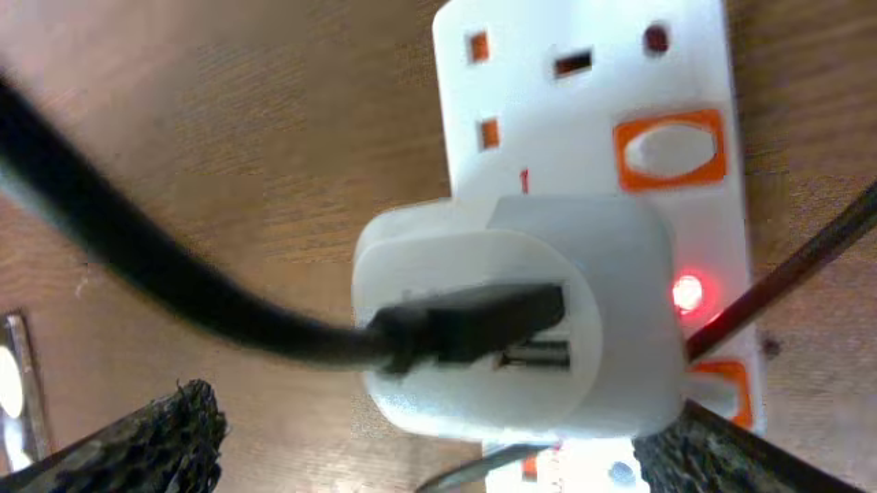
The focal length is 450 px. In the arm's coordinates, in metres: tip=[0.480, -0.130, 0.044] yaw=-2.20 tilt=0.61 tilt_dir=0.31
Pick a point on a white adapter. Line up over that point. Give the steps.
White adapter: at (583, 244)
Where the gripper would land: (433, 408)
Gap right in the image ≈ 0.032 m
Gap up in the image ≈ 0.037 m
Image right, in the arm's axes = (cos(yaw), sin(yaw)) = (cos(-2.20), sin(-2.20)) = (-0.589, -0.808)
Image up, in the arm's axes = (-sin(yaw), cos(yaw)) = (0.808, -0.589)
Move = gap right × image right + gap up × image up = 0.032 × (-0.589, -0.808) + 0.037 × (0.808, -0.589) = (0.011, -0.048) m
Goal = tip + move = (0.480, -0.130) + (0.011, -0.048) = (0.491, -0.178) m
Distance to move = √(0.011² + (-0.048)²) = 0.049 m
Lined up before the move (within 0.02 m)? 0.049 ≥ 0.02, so no
